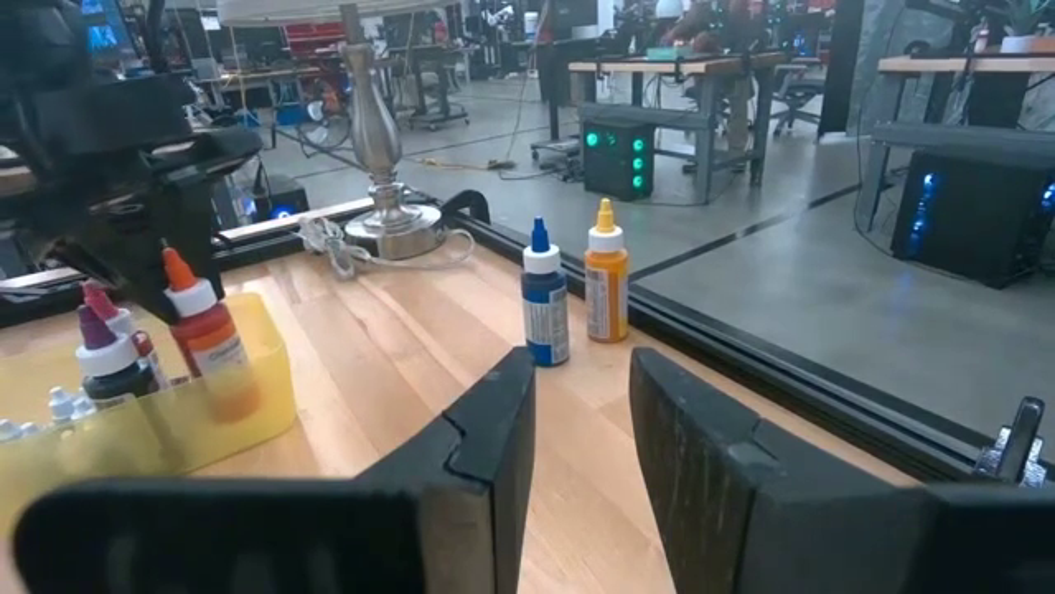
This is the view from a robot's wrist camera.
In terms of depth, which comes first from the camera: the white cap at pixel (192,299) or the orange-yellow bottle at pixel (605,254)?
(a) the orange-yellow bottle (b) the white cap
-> b
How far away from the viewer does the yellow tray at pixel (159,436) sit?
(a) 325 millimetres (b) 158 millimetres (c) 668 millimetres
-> a
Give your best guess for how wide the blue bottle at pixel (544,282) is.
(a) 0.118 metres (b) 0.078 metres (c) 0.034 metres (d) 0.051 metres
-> c
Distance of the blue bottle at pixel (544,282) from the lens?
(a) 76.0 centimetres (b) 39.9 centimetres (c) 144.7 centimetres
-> b
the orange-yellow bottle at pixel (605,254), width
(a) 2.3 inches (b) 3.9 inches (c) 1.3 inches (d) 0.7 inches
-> c
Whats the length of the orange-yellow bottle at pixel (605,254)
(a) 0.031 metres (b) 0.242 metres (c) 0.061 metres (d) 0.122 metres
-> d
